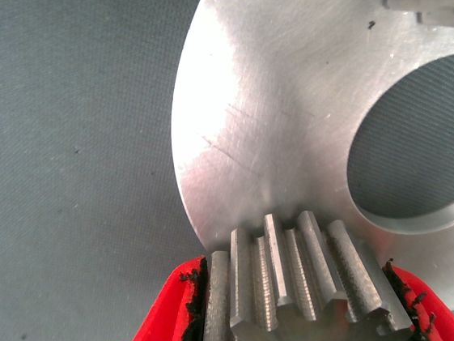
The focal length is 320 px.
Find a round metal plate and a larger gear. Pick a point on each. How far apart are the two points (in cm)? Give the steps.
Round metal plate: at (281, 79), depth ≈ 7.1 cm
Larger gear: at (304, 309), depth ≈ 6.5 cm
Gap across the image ≈ 5.0 cm
Depth gap = 7.1 - 6.5 = 0.6 cm
Total distance = √(gap across the image² + depth gap²) = √(5.0² + 0.6²) = 5.0 cm
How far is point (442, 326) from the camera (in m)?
0.067
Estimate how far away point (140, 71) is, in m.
0.069
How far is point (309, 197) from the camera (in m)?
0.087
